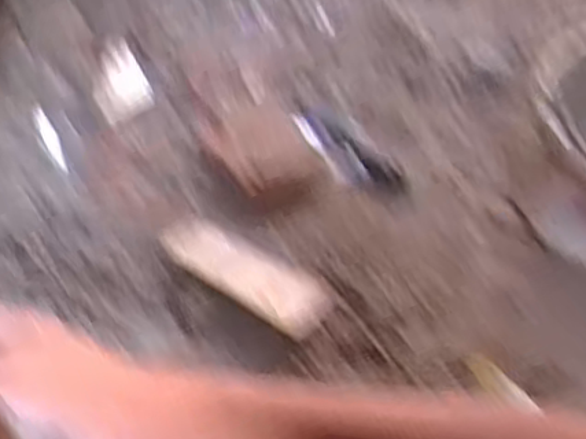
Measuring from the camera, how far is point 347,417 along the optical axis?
38.2 cm

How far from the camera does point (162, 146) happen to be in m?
1.091

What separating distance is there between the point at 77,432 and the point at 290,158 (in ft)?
2.332

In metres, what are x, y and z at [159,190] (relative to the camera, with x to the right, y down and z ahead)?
(-0.175, -0.038, 1.049)

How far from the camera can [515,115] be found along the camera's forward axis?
1190 millimetres

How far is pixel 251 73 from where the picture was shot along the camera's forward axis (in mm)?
1189

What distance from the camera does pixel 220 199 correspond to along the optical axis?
1038 mm

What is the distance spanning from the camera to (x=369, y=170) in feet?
3.594

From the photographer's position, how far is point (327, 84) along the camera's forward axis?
46.99 inches

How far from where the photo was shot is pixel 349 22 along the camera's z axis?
4.260 ft

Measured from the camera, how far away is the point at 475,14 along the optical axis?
1333 millimetres

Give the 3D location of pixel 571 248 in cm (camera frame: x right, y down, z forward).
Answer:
(29.2, 3.9, 100.4)

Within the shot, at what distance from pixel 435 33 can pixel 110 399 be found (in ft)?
3.278

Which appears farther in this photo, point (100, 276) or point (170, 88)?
point (170, 88)

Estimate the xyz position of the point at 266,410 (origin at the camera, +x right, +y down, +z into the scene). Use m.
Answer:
(-0.013, 0.090, 0.383)

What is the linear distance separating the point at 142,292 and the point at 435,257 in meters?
0.356

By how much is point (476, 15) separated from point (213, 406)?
1060 millimetres

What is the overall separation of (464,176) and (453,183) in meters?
0.017

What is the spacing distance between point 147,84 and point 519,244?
526 mm
